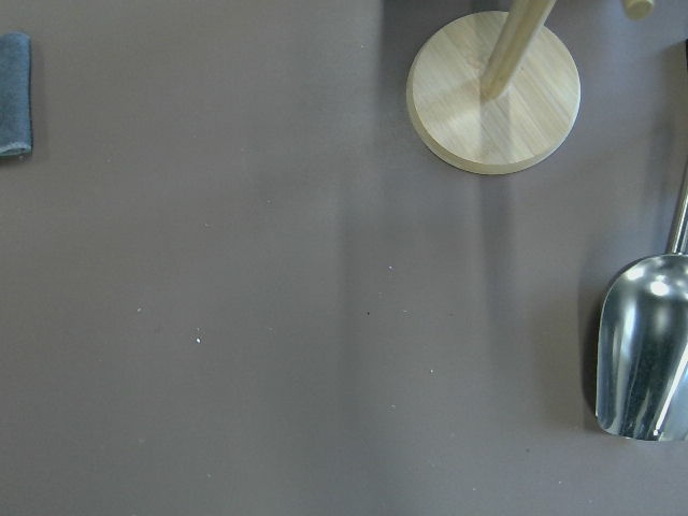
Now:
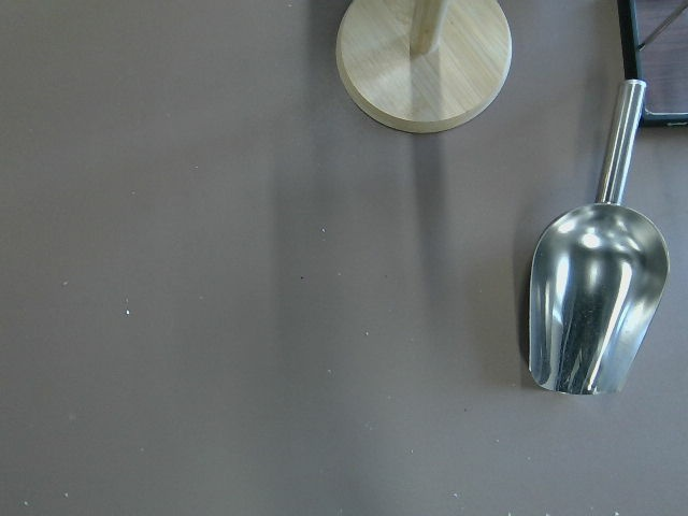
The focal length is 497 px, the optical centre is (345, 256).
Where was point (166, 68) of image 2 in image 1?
[240, 104]
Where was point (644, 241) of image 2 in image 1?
out of view
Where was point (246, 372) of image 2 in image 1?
[313, 403]
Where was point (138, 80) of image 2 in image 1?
[213, 114]
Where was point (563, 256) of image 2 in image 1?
[631, 302]
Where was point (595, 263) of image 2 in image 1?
[662, 311]
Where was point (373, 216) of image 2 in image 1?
[440, 255]
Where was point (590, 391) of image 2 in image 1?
[656, 437]
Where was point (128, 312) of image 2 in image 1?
[199, 340]
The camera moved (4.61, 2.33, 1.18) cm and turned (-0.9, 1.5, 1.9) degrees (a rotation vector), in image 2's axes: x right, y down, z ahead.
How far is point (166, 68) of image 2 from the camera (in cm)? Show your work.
Match in image 1: (240, 104)
Lens distortion: small
With the camera's turn undone = (240, 104) rotated by (0.9, -1.5, -1.9) degrees = (221, 98)
Shift in x = 221 − 166 = 55 px
Pixels from centre = 221 − 345 = -124 px
Depth = (focal length × move right − pixels from centre × move ahead) ÷ shift = (497 × 4.61 − (-124) × 1.18) ÷ 55 = (2291.17 − (-146.32)) ÷ 55 = 2437.49 ÷ 55 = 44.3 cm
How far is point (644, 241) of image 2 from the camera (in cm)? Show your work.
Match in image 1: out of view, so can't triangulate
Depth by eye ≈ 36.4 cm
